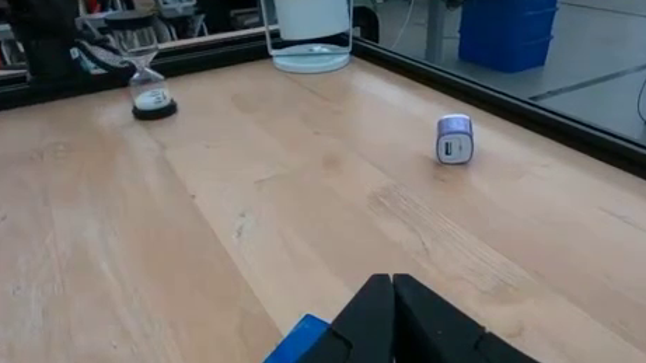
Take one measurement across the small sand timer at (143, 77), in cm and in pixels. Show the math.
True span ≈ 10.3 cm
Endpoints: (127, 11), (154, 118)
Span in pixels = √((154 − 127)² + (118 − 11)²) = 110 px
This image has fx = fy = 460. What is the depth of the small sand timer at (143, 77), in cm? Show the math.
Depth = focal length × true span / span in pixels = 460 × 10.3 / 110 = 43.1 cm
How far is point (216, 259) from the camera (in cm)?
28.6
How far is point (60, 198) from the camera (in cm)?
35.1
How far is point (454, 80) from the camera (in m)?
0.499
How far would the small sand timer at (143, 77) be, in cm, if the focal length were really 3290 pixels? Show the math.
Depth = focal length × true span / span in pixels = 3290 × 10.3 / 110 = 308.1 cm
